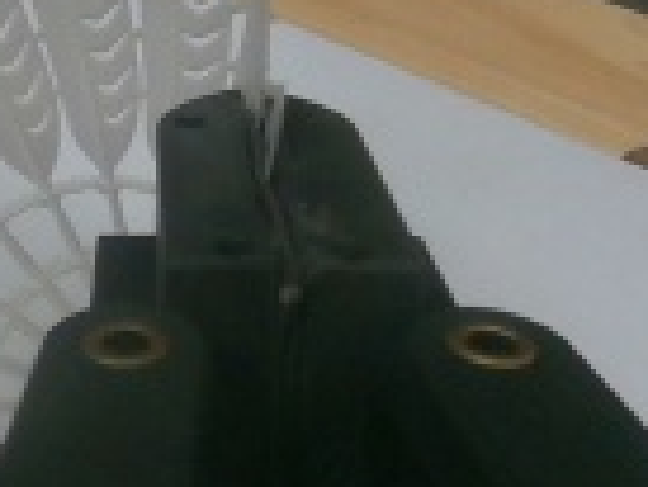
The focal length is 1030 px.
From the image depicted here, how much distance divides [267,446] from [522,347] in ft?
0.069

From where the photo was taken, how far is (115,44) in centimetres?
16.4

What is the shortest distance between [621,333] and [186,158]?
24.4 centimetres

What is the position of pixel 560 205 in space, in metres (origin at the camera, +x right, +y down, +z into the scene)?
(0.072, -0.013, 0.339)

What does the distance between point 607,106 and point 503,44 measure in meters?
0.044

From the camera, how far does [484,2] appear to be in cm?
42.0

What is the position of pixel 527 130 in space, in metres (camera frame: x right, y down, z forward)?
(0.065, -0.039, 0.355)

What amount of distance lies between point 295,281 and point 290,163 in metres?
0.019

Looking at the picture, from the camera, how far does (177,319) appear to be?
7.6 centimetres

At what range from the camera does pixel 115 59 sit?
0.165m

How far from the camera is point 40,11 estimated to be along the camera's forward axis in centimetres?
16.1

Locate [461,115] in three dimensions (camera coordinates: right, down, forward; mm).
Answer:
(44, -43, 354)

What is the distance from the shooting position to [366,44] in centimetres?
39.7

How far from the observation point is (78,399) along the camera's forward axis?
0.067 metres

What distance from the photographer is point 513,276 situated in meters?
0.322

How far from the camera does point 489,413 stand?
0.069 metres
